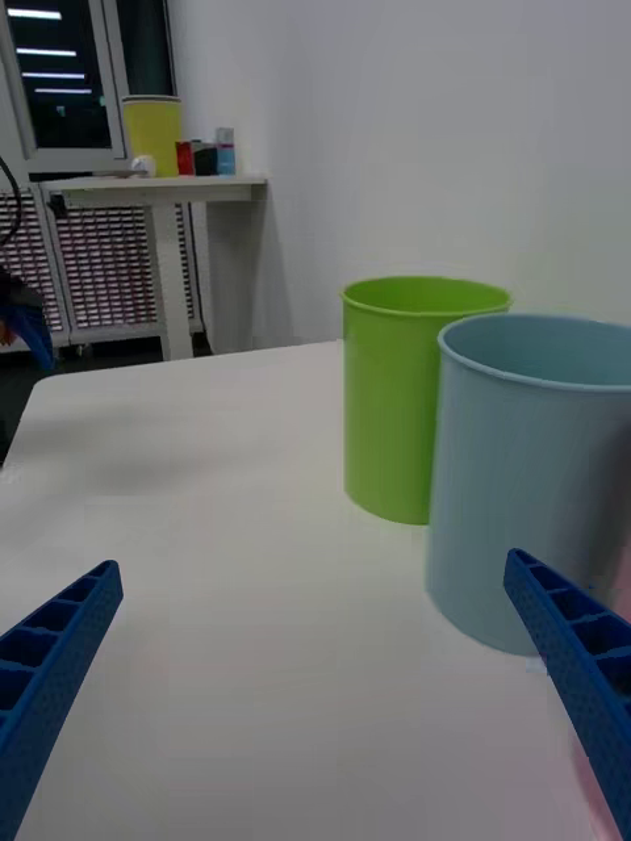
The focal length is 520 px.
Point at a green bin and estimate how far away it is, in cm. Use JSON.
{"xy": [409, 394], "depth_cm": 46.7}
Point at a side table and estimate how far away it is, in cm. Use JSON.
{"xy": [151, 199], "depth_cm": 151.8}
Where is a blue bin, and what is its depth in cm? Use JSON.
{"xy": [540, 486], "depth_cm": 32.0}
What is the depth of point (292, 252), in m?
1.398
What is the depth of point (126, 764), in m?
0.321
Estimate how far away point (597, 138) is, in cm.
46.8
